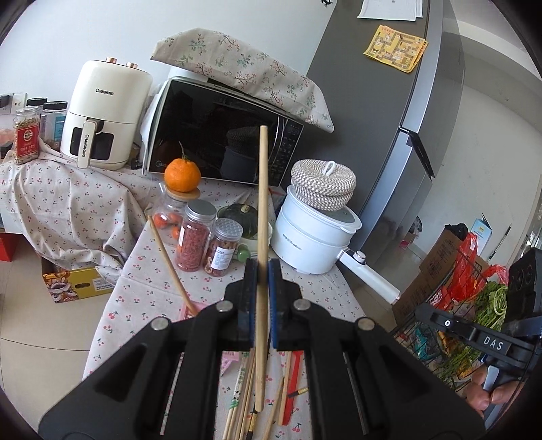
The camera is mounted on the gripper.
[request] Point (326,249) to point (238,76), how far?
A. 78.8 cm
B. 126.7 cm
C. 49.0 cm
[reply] C. 49.0 cm
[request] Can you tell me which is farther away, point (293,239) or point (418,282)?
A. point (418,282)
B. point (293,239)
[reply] A. point (418,282)
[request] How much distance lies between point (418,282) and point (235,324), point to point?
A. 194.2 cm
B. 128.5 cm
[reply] B. 128.5 cm
